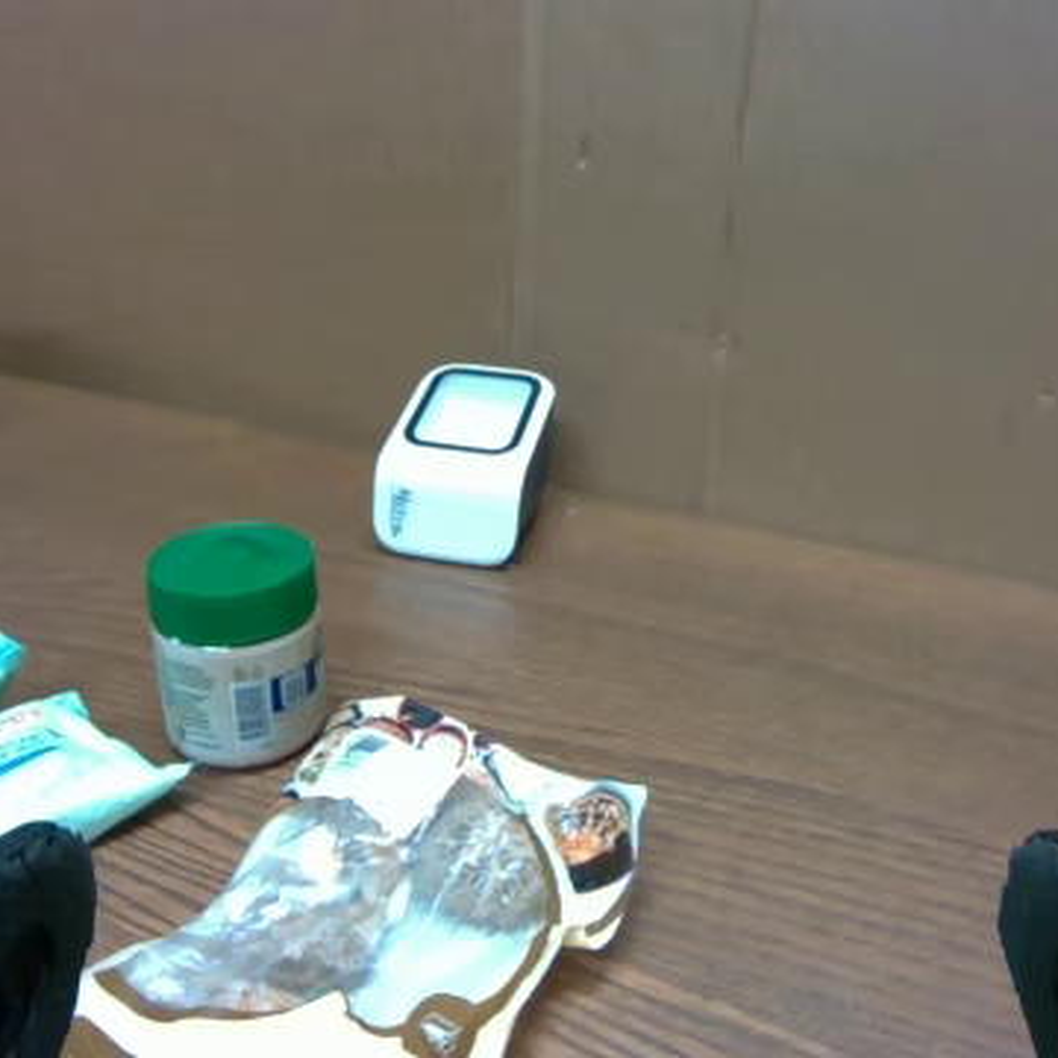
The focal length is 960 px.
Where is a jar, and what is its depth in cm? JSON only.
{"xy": [230, 571], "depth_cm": 37.2}
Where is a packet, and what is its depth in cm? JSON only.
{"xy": [22, 768], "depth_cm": 34.4}
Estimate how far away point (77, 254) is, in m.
0.823
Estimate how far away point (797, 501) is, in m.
0.623
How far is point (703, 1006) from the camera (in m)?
0.299
